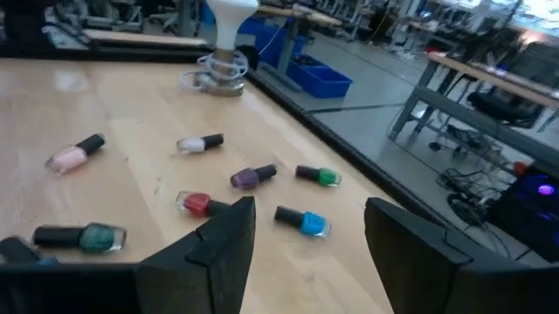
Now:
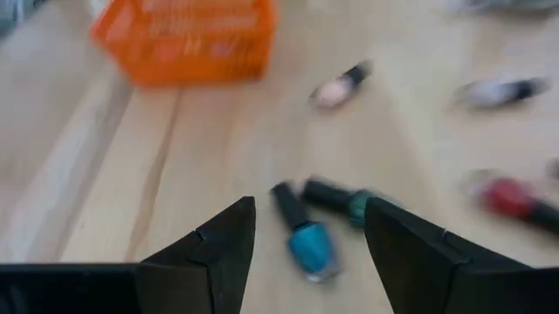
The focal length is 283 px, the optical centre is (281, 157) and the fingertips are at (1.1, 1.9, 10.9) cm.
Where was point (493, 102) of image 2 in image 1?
[198, 148]
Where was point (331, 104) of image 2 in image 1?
[66, 169]
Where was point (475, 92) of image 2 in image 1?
[186, 144]
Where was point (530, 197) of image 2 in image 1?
[214, 202]
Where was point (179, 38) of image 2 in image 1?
out of view
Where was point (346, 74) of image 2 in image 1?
[78, 146]
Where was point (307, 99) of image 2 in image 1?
[43, 166]
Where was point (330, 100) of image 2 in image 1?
[64, 165]
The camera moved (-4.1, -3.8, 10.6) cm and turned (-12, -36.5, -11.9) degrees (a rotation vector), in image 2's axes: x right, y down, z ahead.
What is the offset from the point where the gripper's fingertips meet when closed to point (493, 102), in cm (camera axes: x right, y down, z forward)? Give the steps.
Same point in image 1: (198, 148)
Lens distortion: small
Corrected for the turn = (198, 148) rotated by (12, 36.5, 11.9) degrees = (395, 87)
Shift in x = 395 - 493 = -98 px
Pixels from centre = 395 - 281 = 114 px
Depth = (focal length * move right - pixels from centre * move ahead) / shift = (283 * (-4.1) - 114 * 10.6) / (-98) = (-1160.3 - 1208.4) / (-98) = -2368.7 / (-98) = 24.2 cm
Right of the camera ≈ 18.4 cm
Down from the camera ≈ -4.8 cm
From the fingertips = (right, down, depth) - fingertips = (18.4, -4.8, 24.2) - (1.1, 1.9, 10.9) = (17.3, -6.7, 13.3) cm
Between the fingers? no
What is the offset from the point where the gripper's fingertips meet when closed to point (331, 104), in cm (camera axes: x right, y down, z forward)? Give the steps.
Same point in image 1: (66, 169)
Lens distortion: small
Corrected for the turn = (66, 169) rotated by (12, 36.5, 11.9) degrees = (282, 92)
Shift in x = 282 - 331 = -49 px
Pixels from centre = 282 - 281 = 1 px
Depth = (focal length * move right - pixels from centre * move ahead) / shift = (283 * (-4.1) - 1 * 10.6) / (-49) = (-1160.3 - 10.6) / (-49) = -1170.9 / (-49) = 23.9 cm
Right of the camera = (x - centre x) * depth / focal length = (331 - 281) * 23.9 / 283 = 4.2 cm
Down from the camera = (y - centre y) * depth / focal length = (104 - 157) * 23.9 / 283 = -4.5 cm
From the fingertips = (right, down, depth) - fingertips = (4.2, -4.5, 23.9) - (1.1, 1.9, 10.9) = (3.1, -6.4, 13.0) cm
Between the fingers? no
